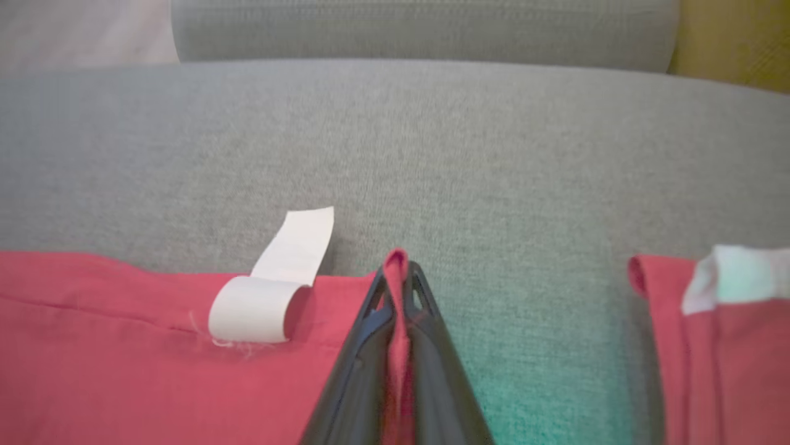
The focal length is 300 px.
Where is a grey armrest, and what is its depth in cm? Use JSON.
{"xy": [585, 33], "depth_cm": 26.6}
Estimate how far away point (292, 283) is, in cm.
11.1
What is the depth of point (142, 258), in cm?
13.0
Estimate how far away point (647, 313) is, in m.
0.112
